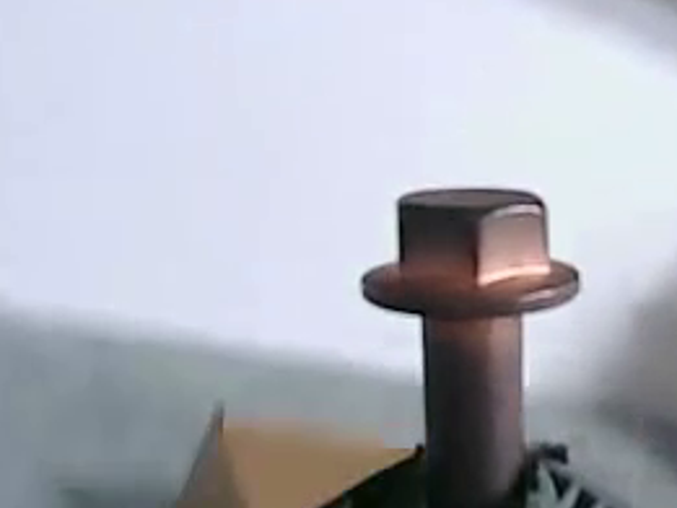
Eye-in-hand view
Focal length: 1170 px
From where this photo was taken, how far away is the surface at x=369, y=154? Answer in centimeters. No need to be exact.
54 cm
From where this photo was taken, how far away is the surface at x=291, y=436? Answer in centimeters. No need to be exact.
38 cm
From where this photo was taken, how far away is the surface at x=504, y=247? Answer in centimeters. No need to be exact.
12 cm
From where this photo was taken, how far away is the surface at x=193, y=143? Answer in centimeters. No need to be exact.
50 cm
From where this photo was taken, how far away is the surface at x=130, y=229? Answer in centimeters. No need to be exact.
50 cm
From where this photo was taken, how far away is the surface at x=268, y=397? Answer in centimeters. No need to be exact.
52 cm
